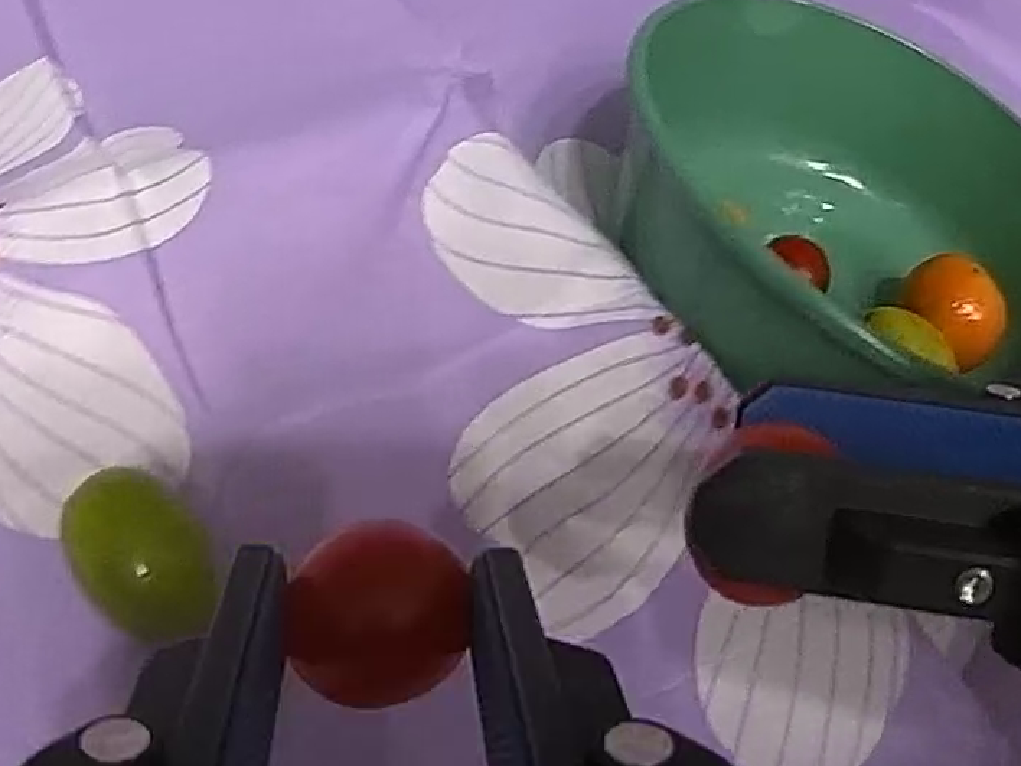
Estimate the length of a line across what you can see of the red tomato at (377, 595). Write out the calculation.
Physical size ≈ 2.7 cm
Endpoints: (377, 521), (377, 709)
Size in the image = 709 - 521 = 188 px
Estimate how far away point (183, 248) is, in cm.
26.3
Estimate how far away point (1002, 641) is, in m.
0.083
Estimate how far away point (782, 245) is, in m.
0.297
